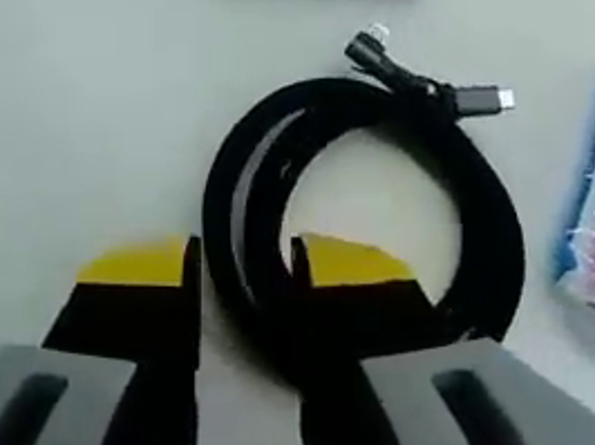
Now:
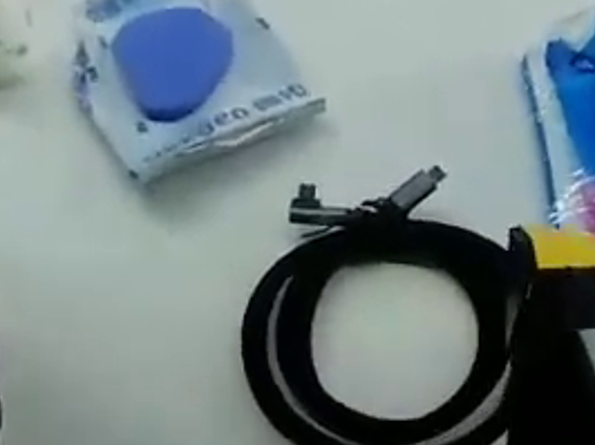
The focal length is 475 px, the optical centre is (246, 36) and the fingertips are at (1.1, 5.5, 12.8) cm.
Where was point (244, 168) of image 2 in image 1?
out of view
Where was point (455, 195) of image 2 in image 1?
[500, 137]
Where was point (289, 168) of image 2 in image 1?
[366, 9]
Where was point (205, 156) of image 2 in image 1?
out of view
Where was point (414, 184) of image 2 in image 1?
[480, 95]
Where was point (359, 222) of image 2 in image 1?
[412, 93]
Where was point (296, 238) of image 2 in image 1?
[343, 70]
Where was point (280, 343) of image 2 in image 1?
[264, 163]
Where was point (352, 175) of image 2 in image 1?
[422, 55]
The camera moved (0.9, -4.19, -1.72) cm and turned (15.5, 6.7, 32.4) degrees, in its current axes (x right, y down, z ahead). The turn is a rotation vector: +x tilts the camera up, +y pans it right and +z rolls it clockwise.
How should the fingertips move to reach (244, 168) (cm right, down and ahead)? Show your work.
In image 1: out of view, so can't triangulate
Depth by eye ~ 22.7 cm
Right of the camera ~ -0.1 cm
Down from the camera ~ 6.5 cm
From the fingertips = (right, down, depth) - fingertips = (-0.1, 6.5, 22.7) - (1.1, 5.5, 12.8) = (-1.2, 1.0, 9.9) cm
Between the fingers? no
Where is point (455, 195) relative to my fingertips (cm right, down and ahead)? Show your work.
In image 1: (500, 137)
Lens distortion: too large to triangulate
Depth by eye ~ 18.4 cm
Right of the camera ~ 9.1 cm
Down from the camera ~ 7.0 cm
From the fingertips = (right, down, depth) - fingertips = (9.1, 7.0, 18.4) - (1.1, 5.5, 12.8) = (8.0, 1.5, 5.6) cm
Between the fingers? no
